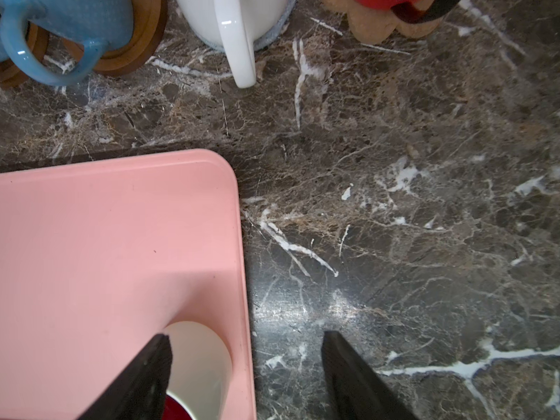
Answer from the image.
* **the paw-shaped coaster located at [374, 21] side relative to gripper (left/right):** right
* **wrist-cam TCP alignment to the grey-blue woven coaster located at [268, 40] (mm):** 21 right / 117 up
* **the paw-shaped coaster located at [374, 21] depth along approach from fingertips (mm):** 169
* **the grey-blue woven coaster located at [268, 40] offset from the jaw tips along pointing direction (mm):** 181
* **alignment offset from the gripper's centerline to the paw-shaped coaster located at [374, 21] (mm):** 104 right / 128 up
